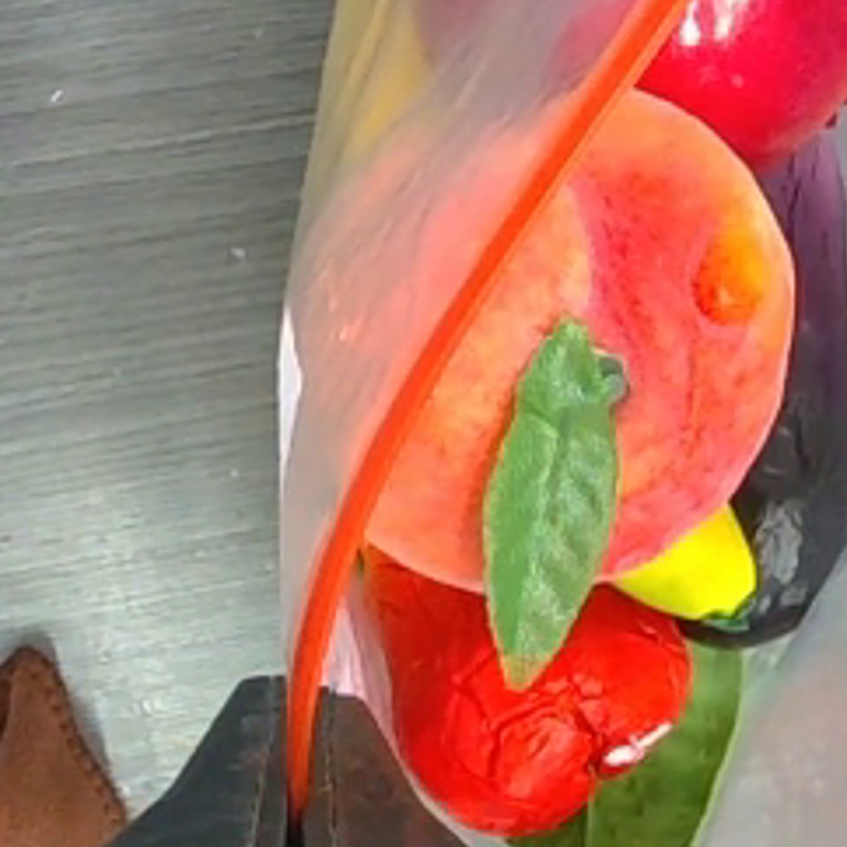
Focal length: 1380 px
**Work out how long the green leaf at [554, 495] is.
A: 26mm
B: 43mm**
B

